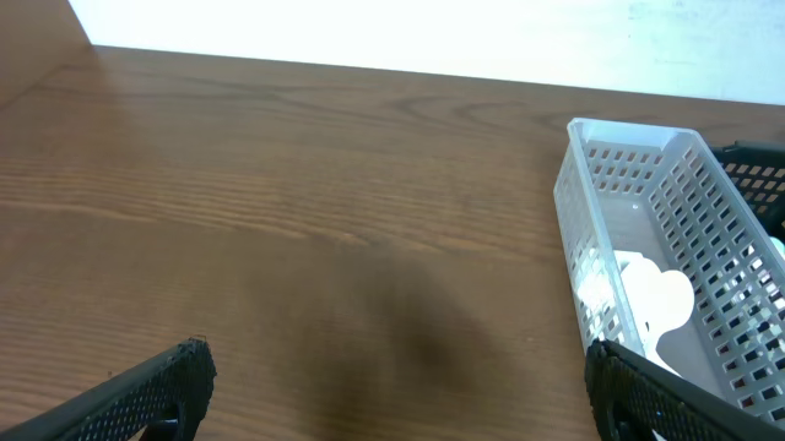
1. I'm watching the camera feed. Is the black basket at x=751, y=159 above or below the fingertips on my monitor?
above
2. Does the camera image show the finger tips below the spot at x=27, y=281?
yes
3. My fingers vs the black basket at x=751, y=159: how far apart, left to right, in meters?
right: 0.337m
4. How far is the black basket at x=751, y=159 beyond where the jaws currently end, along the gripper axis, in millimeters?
291mm
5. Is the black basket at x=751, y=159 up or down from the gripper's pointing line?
down
